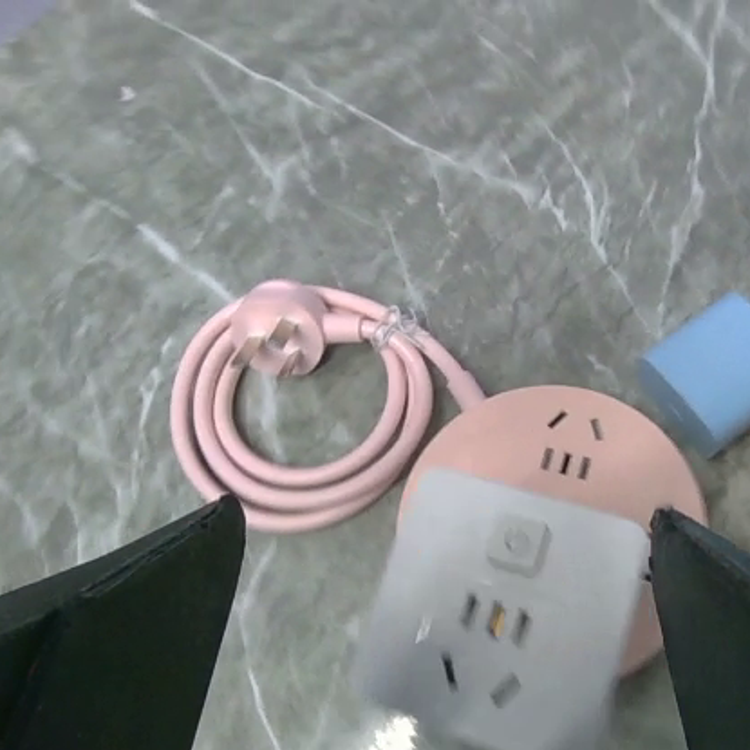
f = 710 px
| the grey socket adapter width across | 6 cm |
